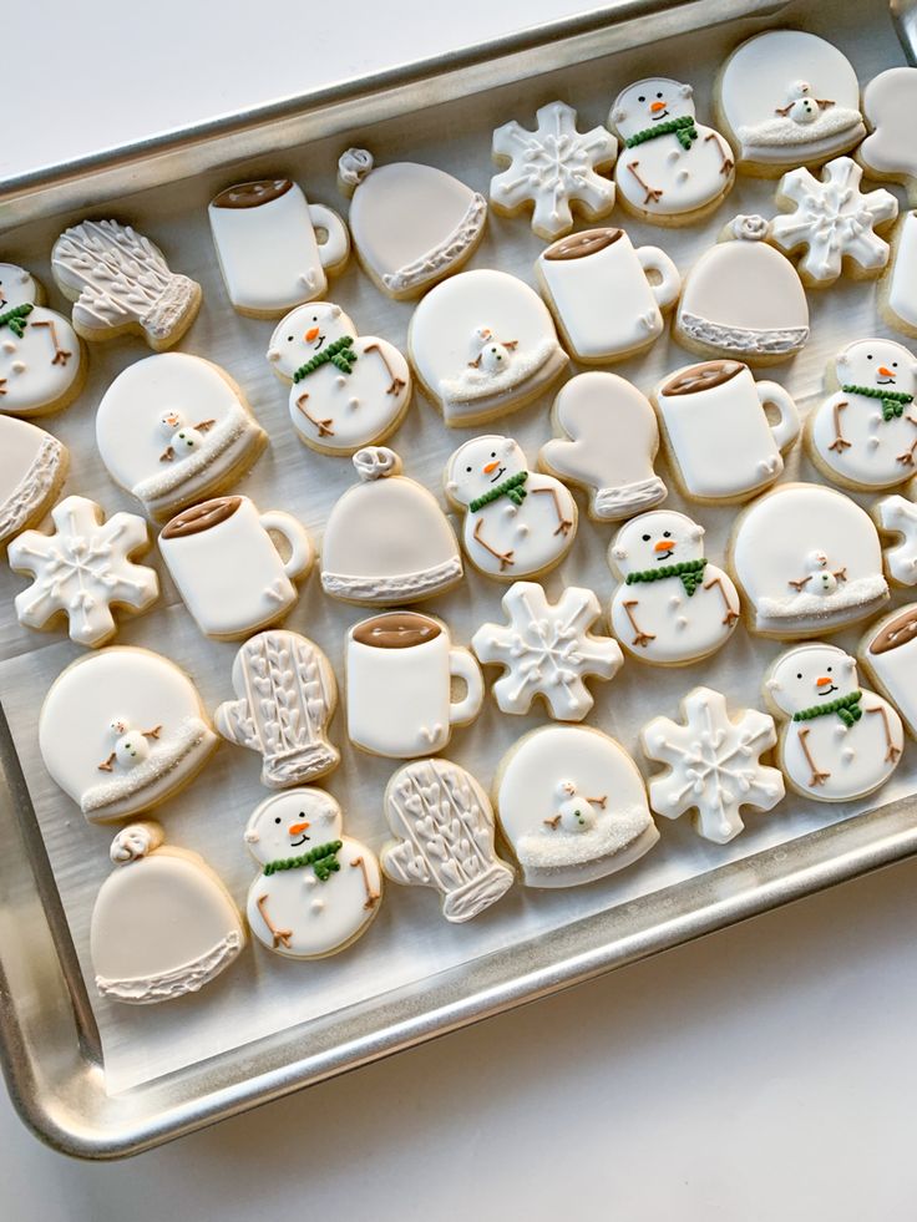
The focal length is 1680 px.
Input: Could you work out the distance between pixel [261, 74] and the green icing scarf @ [678, 571]?
Output: Approximately 274 millimeters
Input: How far would I have to move to get from the decorated sugar cookie @ [122, 731] to the mug handle @ [471, 684] in a straight line?
Output: Approximately 137 millimeters
Input: Tell me the distance between the snowman head @ [657, 542] and the snowflake cookie @ [712, 764].
Output: Approximately 91 millimeters
Input: distance camera the snowman head @ [657, 542]
Output: Approximately 672 millimeters
Input: Say the depth of the snowflake cookie @ [712, 764].
Output: Approximately 658 millimeters
